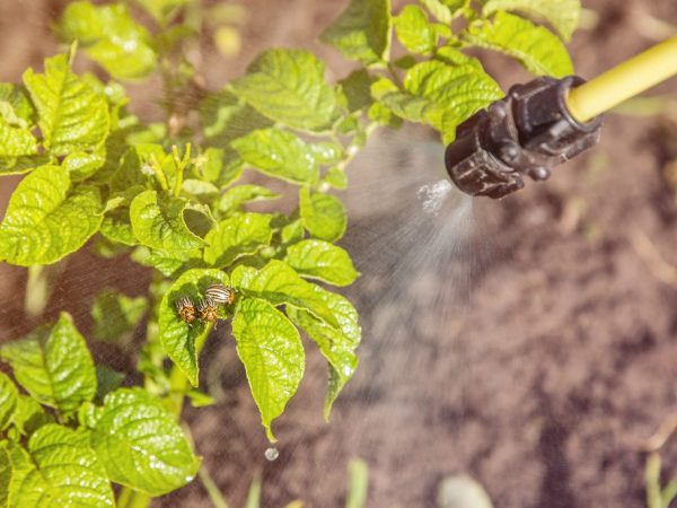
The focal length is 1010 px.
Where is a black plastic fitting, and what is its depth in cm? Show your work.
Pixel: (518, 139)
Edge pixels: (450, 176), (583, 81)
Size in the image = sqrt((583 - 450)^2 + (176 - 81)^2) = 163 px
Physical size: about 5.2 cm
Depth = focal length * physical size / size in the image = 1010 * 5.2 / 163 = 32.2 cm
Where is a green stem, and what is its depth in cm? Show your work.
Pixel: (179, 166)
Edge pixels: (176, 196), (187, 143)
Size in the image = sqrt((187 - 176)^2 + (196 - 143)^2) = 54 px
Physical size: about 1.8 cm
Depth = focal length * physical size / size in the image = 1010 * 1.8 / 54 = 33.7 cm
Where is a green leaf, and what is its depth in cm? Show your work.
Pixel: (269, 357)
Edge pixels: (257, 299), (274, 440)
Size in the image = sqrt((274 - 257)^2 + (440 - 299)^2) = 142 px
Physical size: about 4.7 cm
Depth = focal length * physical size / size in the image = 1010 * 4.7 / 142 = 33.4 cm
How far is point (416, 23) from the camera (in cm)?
38.6
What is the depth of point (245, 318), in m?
0.339
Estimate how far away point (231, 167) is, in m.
0.389
